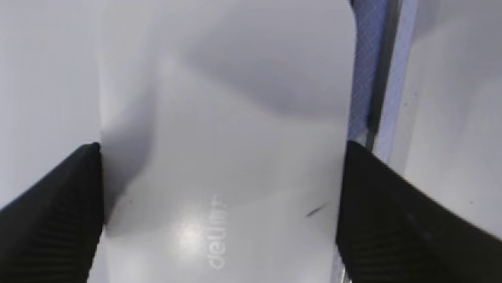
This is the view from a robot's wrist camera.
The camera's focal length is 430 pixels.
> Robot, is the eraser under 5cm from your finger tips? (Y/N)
Y
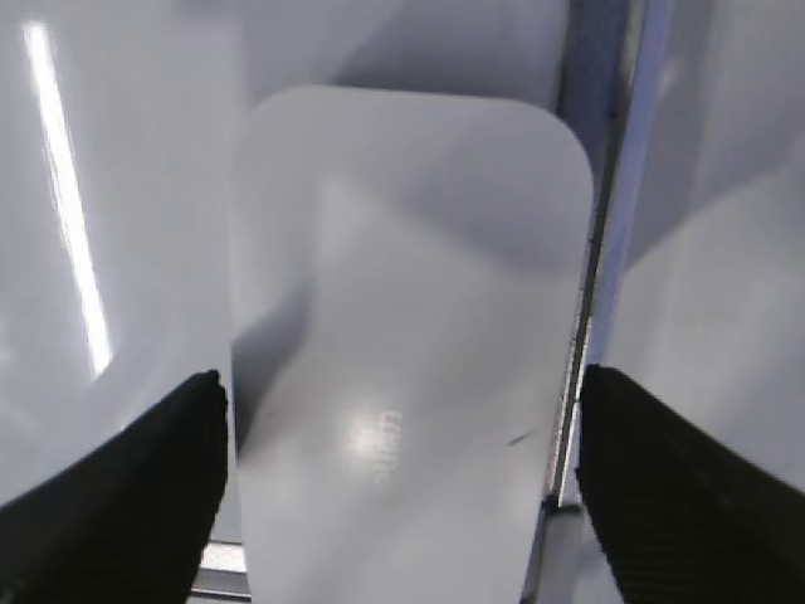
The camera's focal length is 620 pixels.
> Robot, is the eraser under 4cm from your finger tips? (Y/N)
Y
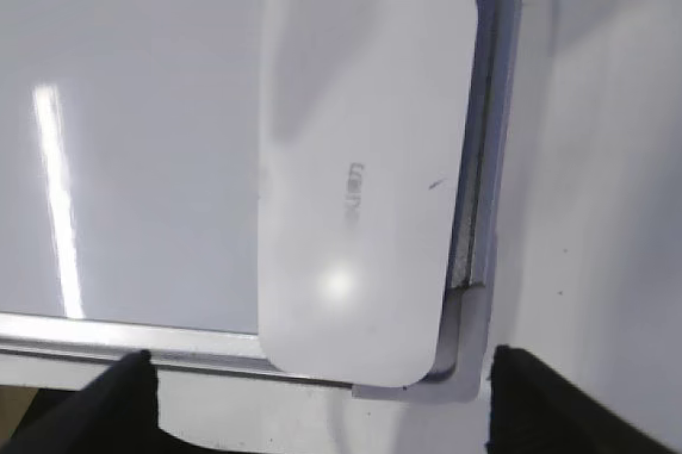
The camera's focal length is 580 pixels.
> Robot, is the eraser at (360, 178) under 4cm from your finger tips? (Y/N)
N
